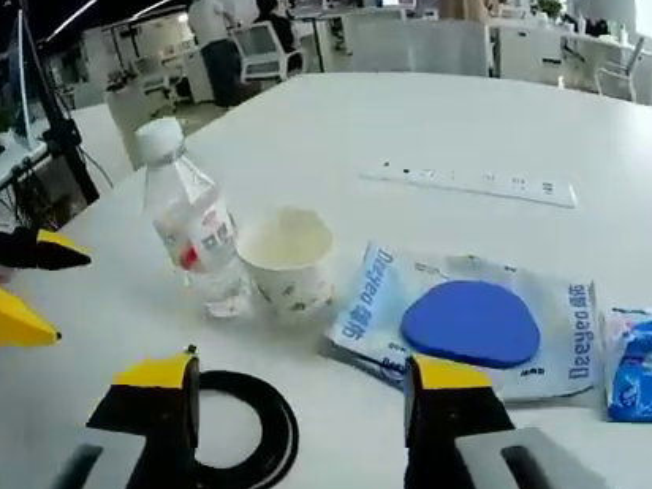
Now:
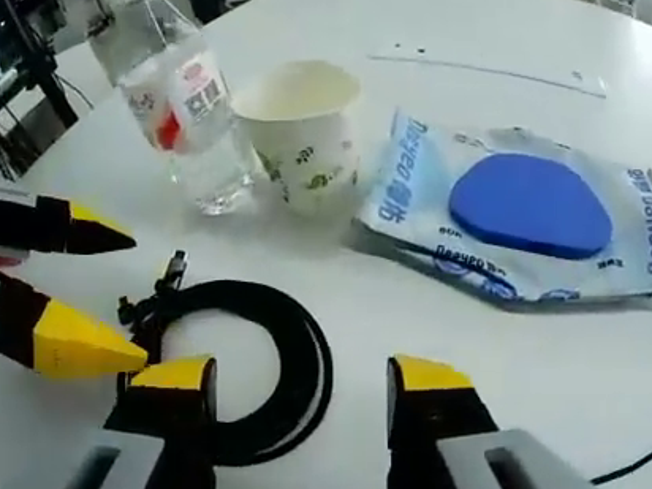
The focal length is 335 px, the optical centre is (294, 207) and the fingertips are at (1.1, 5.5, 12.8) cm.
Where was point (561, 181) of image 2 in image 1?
[501, 303]
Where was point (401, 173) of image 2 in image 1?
[364, 299]
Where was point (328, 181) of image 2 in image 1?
[306, 307]
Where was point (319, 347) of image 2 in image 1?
[290, 424]
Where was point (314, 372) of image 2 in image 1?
[284, 440]
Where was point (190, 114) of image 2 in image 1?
[205, 249]
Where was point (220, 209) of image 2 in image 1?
[225, 313]
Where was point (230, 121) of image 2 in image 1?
[235, 253]
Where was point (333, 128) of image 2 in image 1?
[311, 274]
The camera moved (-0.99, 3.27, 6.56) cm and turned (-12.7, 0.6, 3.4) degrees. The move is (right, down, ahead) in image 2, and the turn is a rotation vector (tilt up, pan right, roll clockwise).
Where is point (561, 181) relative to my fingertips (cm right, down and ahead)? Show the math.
Same point in image 1: (501, 303)
Lens distortion: too large to triangulate
Depth ≈ 16.5 cm
Right of the camera ≈ 17.2 cm
Down from the camera ≈ -1.7 cm
From the fingertips = (right, down, depth) - fingertips = (17.2, -1.7, 16.5) - (1.1, 5.5, 12.8) = (16.1, -7.2, 3.7) cm
Between the fingers? no
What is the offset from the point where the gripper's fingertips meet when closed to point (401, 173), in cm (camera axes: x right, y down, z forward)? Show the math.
Same point in image 1: (364, 299)
Lens distortion: too large to triangulate
Depth ≈ 19.3 cm
Right of the camera ≈ 6.4 cm
Down from the camera ≈ -2.1 cm
From the fingertips = (right, down, depth) - fingertips = (6.4, -2.1, 19.3) - (1.1, 5.5, 12.8) = (5.3, -7.6, 6.5) cm
Between the fingers? no
